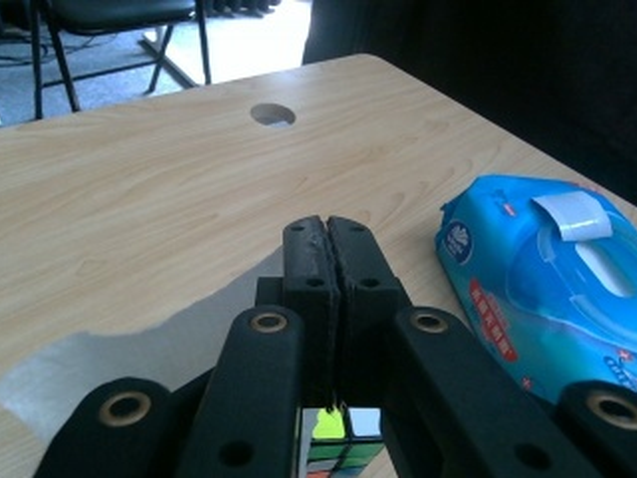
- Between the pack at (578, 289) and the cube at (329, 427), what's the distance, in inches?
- around 6.8in
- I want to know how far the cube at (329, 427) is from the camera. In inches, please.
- around 7.3in
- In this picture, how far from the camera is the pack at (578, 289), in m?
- around 0.262m
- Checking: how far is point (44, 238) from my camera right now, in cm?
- around 29.0cm
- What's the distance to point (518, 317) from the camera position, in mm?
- around 268mm
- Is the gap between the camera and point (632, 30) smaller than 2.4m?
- yes
